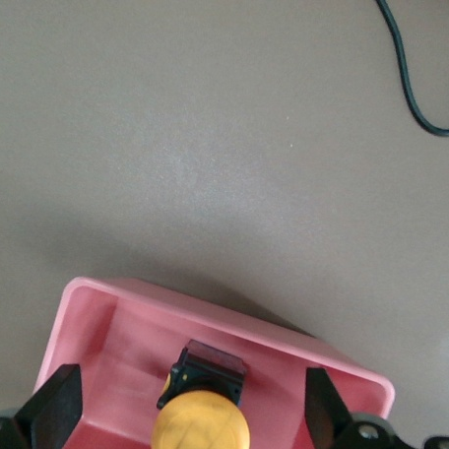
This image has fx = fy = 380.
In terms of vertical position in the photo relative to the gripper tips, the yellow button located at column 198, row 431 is further down.
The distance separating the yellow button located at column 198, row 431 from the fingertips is 2.3 cm.
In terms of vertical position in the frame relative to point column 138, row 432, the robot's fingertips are further up.
